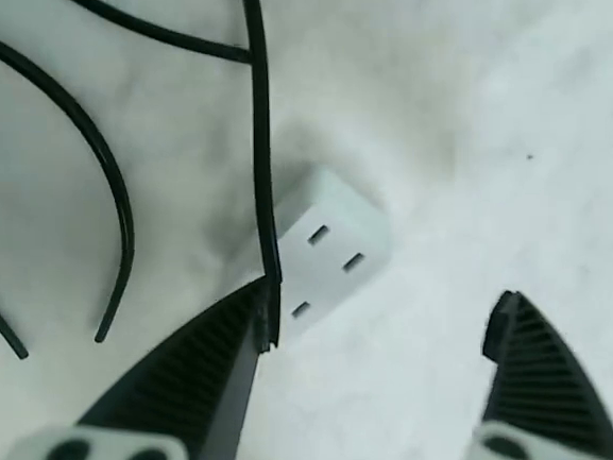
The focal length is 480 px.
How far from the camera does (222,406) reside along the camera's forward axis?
3.48 inches

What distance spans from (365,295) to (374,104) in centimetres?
6.6

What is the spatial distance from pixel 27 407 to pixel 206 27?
0.591 ft

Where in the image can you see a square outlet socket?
(328, 249)

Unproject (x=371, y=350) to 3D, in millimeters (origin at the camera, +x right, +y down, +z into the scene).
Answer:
(24, 45, 181)

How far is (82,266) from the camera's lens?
16.7cm

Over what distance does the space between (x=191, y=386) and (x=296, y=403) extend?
0.117 metres

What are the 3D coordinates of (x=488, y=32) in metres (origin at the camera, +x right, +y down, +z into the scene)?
(0.048, -0.052, 0.128)

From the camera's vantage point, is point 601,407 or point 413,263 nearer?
point 601,407

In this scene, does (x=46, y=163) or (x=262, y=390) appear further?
(x=262, y=390)

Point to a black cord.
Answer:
(258,136)

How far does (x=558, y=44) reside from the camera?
0.129m

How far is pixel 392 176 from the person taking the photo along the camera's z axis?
148mm

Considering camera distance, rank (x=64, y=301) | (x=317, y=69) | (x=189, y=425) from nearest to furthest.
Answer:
(x=189, y=425) → (x=317, y=69) → (x=64, y=301)

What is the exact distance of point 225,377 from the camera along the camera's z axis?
92mm

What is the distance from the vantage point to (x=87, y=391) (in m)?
0.200

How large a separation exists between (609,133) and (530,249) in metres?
0.040

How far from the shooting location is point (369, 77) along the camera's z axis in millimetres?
134

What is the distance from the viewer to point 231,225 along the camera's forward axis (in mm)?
156
